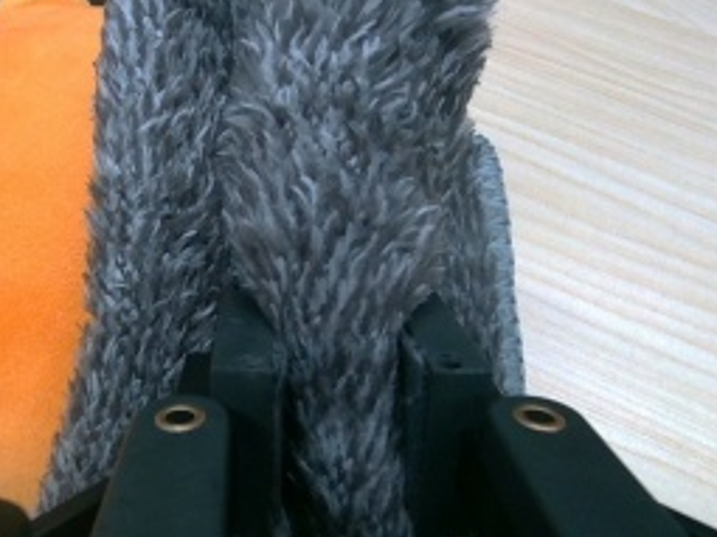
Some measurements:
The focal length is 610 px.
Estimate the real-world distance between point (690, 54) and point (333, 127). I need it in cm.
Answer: roughly 28.5 cm
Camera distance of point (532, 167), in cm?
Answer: roughly 25.8 cm
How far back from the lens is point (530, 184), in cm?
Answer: roughly 25.3 cm
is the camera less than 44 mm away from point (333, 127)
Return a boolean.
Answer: false
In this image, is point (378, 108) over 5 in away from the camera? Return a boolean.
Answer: false
